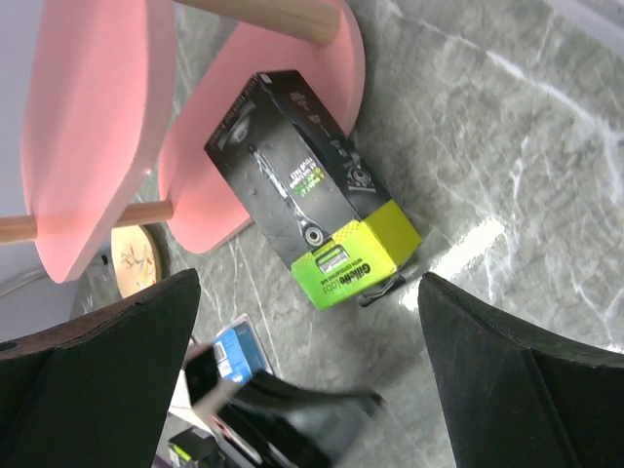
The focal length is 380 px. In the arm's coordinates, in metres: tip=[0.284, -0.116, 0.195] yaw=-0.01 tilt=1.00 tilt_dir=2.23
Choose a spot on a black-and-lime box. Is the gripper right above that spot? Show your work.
Black-and-lime box: at (283, 153)
Going straight down, the gripper lands at: (490, 227)
Offset right in the picture ≈ -0.127 m
Offset up in the picture ≈ 0.055 m
Picture right, in the arm's axes = (cos(yaw), sin(yaw)) = (cos(-0.01), sin(-0.01)) = (1.000, -0.010)
Picture up, in the arm's axes = (-sin(yaw), cos(yaw)) = (0.010, 1.000)
Move = offset right · picture right + offset up · picture up = -0.127 · (1.000, -0.010) + 0.055 · (0.010, 1.000) = (-0.126, 0.056) m
Goal = tip + move = (0.284, -0.116) + (-0.126, 0.056) = (0.158, -0.060) m
Length of the move = √((-0.126)² + 0.056²) = 0.138 m
Lined up (within 0.02 m)? 0.138 ≥ 0.02, so no
